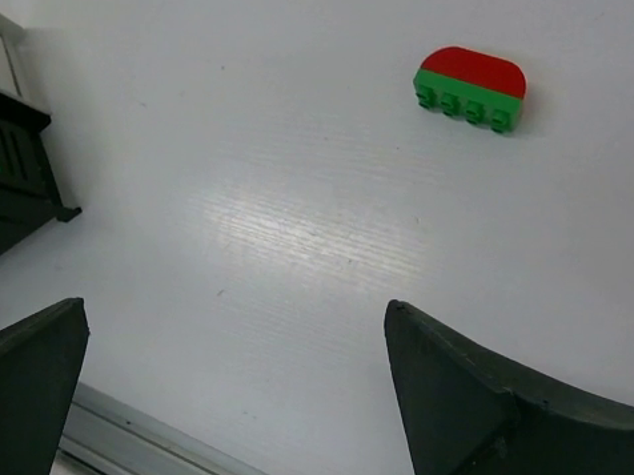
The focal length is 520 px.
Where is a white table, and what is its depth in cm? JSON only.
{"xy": [256, 196], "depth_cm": 39.1}
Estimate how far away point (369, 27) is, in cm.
37.3
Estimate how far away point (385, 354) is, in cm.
33.8
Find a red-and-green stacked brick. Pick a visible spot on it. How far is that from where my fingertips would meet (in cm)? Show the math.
Where the fingertips would meet: at (233, 312), depth ≈ 14.9 cm
Red-and-green stacked brick: at (472, 91), depth ≈ 30.7 cm
Forward = object depth - fingertip depth = 30.7 - 14.9 = 15.8 cm
Right of the fingertips ≈ 13.5 cm
Down from the fingertips ≈ -11.0 cm
Distance = √(forward² + right² + down²) = √(15.8² + 13.5² + (-11.0)²) = 23.5 cm
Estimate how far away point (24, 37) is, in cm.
52.1
